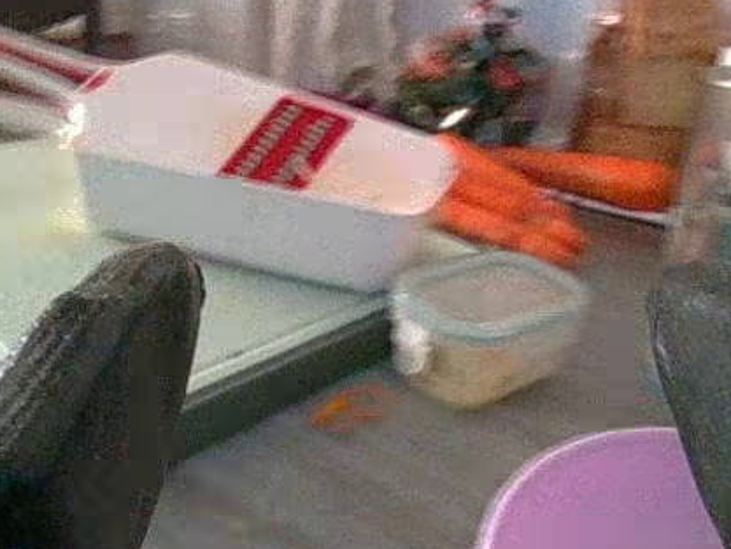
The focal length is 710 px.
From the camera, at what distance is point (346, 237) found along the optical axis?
0.34 m

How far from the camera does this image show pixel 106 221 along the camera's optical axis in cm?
38.2

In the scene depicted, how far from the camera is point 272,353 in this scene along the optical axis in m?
0.30

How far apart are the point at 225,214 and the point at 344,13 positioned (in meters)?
0.58

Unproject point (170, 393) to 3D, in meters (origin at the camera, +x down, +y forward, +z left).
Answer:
(0.015, 0.089, 0.024)

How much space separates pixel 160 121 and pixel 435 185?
16.1 centimetres

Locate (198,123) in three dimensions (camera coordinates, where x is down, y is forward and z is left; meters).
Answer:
(-0.086, 0.400, 0.095)

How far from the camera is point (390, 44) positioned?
851 mm

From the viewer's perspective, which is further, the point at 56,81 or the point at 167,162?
the point at 56,81

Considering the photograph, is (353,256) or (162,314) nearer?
(162,314)

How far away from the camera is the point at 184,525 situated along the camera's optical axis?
23.9cm

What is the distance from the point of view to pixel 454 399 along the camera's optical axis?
30.7 cm

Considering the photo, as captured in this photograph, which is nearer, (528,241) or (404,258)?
(404,258)

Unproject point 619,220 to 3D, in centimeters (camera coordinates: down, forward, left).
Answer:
(-4.3, 55.9, -19.9)

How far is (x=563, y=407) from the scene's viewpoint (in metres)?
0.32

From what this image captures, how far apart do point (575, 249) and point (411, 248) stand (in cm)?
15.8

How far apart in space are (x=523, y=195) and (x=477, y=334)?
225 millimetres

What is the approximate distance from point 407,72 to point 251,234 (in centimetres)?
34.8

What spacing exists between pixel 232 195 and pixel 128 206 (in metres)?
0.07

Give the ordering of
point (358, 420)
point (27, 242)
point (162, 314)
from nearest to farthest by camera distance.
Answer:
point (162, 314) → point (358, 420) → point (27, 242)

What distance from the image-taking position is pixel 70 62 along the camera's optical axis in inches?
17.08

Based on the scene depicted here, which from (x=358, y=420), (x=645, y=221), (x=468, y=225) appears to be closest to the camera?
(x=358, y=420)

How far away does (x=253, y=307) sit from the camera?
34.0cm
